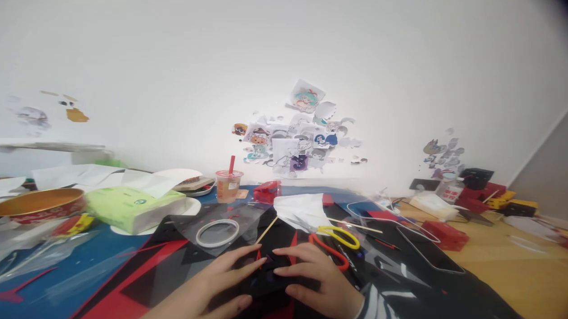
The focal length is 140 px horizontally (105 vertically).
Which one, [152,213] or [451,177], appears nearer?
[152,213]

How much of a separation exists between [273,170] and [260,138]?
0.670 ft

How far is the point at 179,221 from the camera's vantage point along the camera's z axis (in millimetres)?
380

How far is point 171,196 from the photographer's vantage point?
0.389m

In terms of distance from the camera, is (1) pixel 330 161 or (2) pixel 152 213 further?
(1) pixel 330 161

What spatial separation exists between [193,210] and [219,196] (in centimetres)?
8.4

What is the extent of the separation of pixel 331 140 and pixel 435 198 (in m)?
0.675

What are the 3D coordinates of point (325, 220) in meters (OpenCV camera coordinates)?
(0.124, 0.242, 0.422)

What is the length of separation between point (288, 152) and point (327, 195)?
0.982 ft

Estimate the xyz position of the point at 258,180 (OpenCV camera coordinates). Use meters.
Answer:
(-0.122, 0.131, 0.695)

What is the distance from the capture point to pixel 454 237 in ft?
1.331

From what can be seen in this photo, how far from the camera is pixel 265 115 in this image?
0.597 meters

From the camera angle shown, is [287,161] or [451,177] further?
[451,177]

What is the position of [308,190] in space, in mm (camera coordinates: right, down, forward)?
(170, 280, 969)

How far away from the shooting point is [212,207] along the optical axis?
1.506 ft

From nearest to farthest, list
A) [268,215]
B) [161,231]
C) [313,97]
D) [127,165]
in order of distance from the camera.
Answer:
[161,231]
[268,215]
[313,97]
[127,165]

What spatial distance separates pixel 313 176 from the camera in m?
0.714

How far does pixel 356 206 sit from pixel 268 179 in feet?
1.337

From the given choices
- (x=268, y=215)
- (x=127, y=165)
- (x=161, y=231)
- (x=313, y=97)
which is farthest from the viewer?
(x=127, y=165)

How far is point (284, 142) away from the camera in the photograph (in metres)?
0.635

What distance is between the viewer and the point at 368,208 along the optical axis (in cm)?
54.7

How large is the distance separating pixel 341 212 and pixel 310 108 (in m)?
0.537

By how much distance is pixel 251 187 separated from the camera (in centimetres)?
63.3
